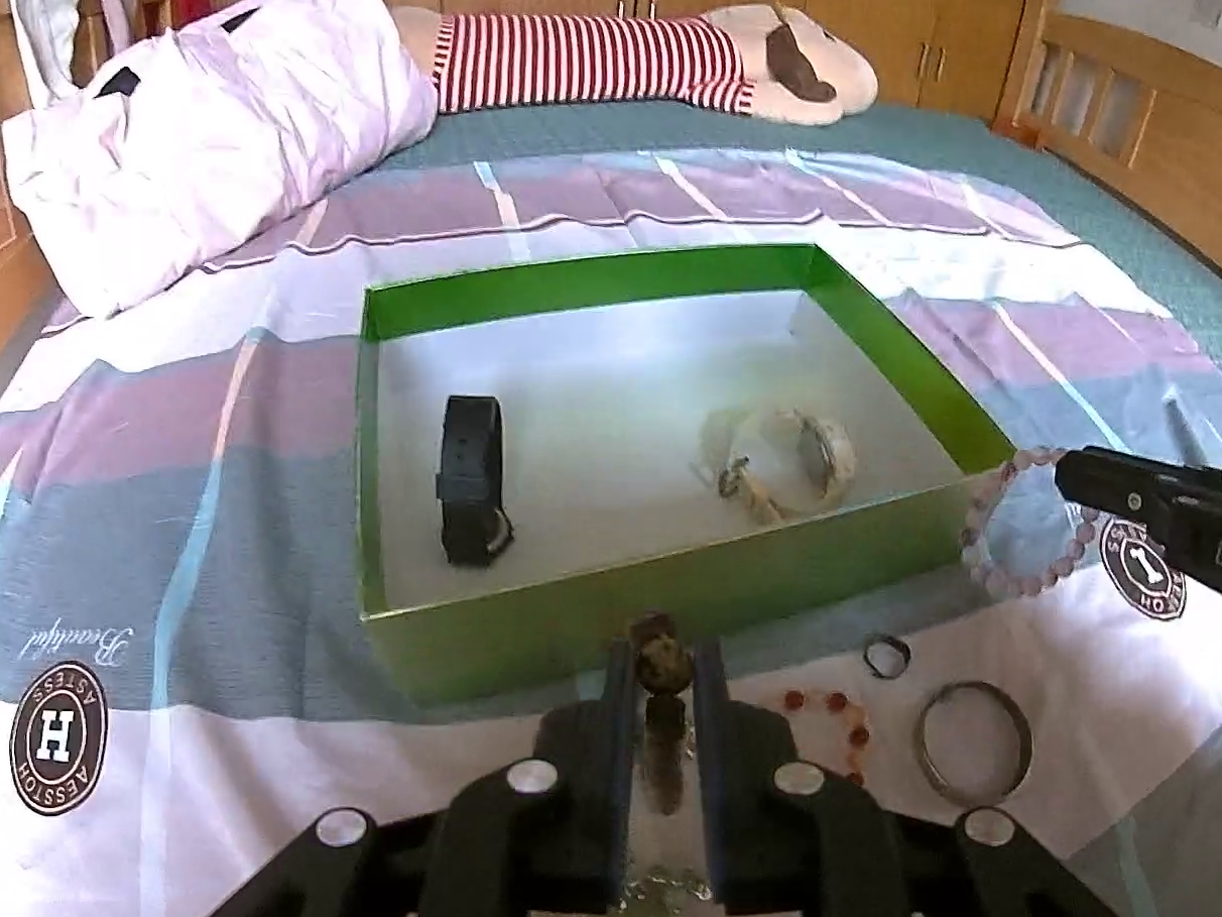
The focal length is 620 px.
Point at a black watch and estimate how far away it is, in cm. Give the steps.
Location: (478, 532)
Opposite edges: (463, 395), (480, 566)
Size in pixels = √((480 − 463)² + (566 − 395)²) = 172 px
Real size ≈ 7.5 cm
Depth = focal length × real size / size in pixels = 620 × 7.5 / 172 = 27.0 cm
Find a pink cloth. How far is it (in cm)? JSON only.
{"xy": [232, 131], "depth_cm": 41.5}
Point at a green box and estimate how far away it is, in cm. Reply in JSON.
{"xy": [539, 633], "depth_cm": 20.8}
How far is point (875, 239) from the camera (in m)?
0.567
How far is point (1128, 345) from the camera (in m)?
0.500
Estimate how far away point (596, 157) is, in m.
0.647
